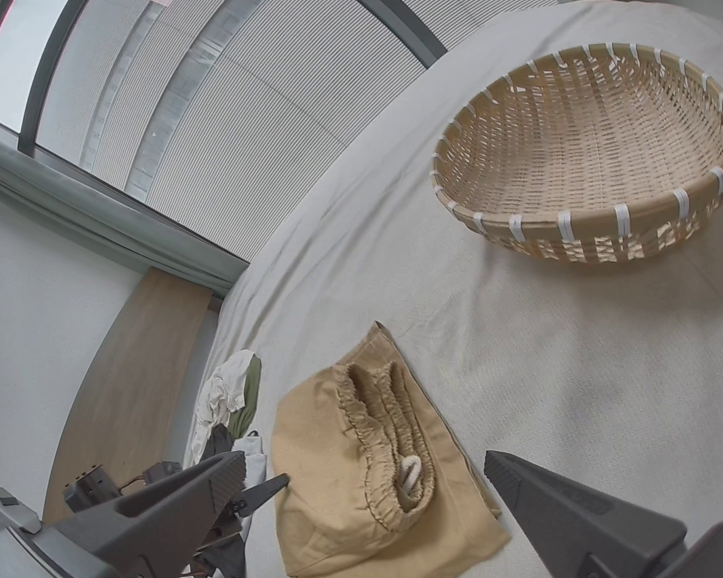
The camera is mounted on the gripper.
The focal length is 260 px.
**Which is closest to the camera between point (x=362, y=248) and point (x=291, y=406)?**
point (x=291, y=406)

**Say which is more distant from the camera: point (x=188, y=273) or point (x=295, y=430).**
point (x=188, y=273)

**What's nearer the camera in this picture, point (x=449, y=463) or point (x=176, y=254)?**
point (x=449, y=463)

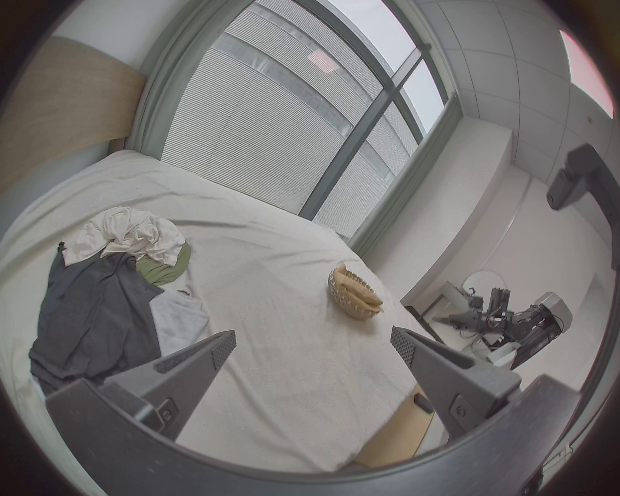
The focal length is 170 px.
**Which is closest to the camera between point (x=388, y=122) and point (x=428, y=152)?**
point (x=388, y=122)

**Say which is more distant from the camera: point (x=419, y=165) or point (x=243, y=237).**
point (x=419, y=165)

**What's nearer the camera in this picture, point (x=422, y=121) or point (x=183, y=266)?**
point (x=183, y=266)

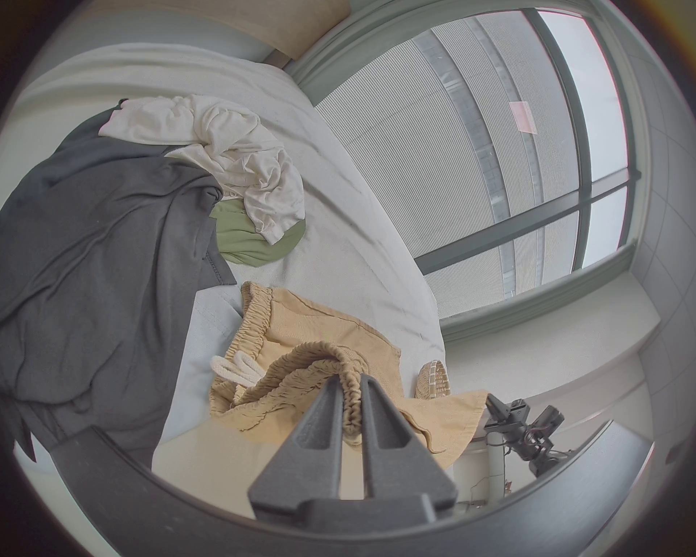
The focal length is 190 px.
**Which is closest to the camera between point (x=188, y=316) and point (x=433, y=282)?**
point (x=188, y=316)

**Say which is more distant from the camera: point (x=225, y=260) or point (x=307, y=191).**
point (x=307, y=191)

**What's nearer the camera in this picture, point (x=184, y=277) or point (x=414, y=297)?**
point (x=184, y=277)

